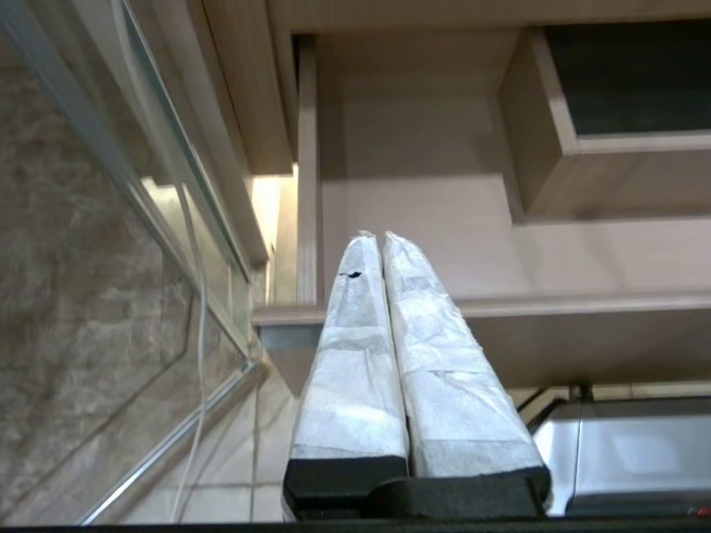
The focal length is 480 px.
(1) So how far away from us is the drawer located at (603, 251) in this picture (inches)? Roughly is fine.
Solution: 21 inches
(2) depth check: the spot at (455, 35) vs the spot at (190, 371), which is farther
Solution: The spot at (190, 371)
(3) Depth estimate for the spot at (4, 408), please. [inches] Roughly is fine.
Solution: 25 inches
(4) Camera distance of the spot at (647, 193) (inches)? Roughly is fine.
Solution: 21 inches
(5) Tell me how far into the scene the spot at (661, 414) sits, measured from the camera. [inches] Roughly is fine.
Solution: 20 inches
